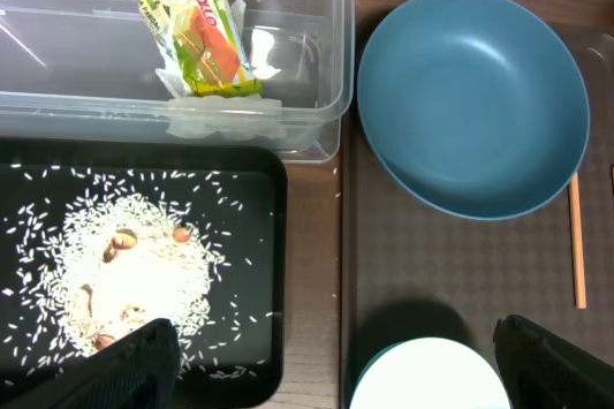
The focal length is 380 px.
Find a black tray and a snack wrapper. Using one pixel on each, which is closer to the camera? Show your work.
Black tray: pixel (5, 191), depth ≈ 29.2 cm
Snack wrapper: pixel (189, 21), depth ≈ 25.1 cm
Comparison: 25.1 < 29.2
Closer to the camera: snack wrapper
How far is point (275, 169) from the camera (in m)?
0.309
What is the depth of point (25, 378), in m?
0.271
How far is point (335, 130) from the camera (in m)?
0.331
